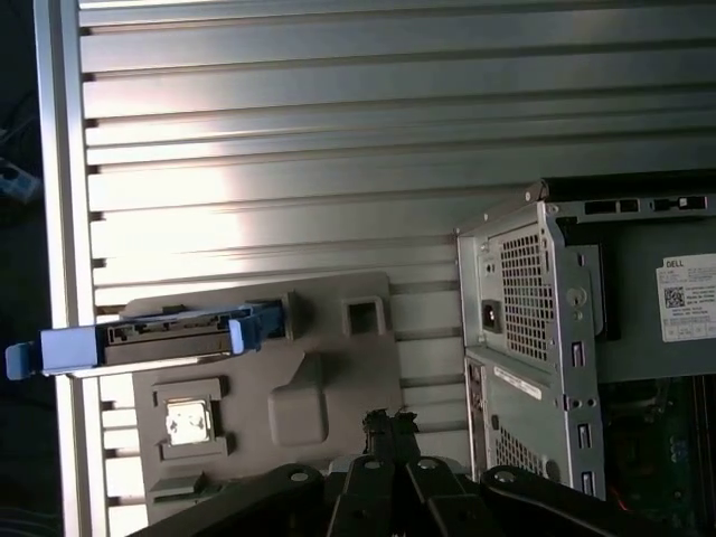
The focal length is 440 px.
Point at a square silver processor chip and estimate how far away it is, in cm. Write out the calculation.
Pixel: (187, 414)
Edge pixels: (166, 422), (210, 422)
Apparent size = 210 − 166 = 44 px
Actual size ≈ 3.5 cm
Depth = focal length × actual size / apparent size = 440 × 3.5 / 44 = 35.0 cm
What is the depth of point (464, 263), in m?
0.367
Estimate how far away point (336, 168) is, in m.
0.375
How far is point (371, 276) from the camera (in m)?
0.369
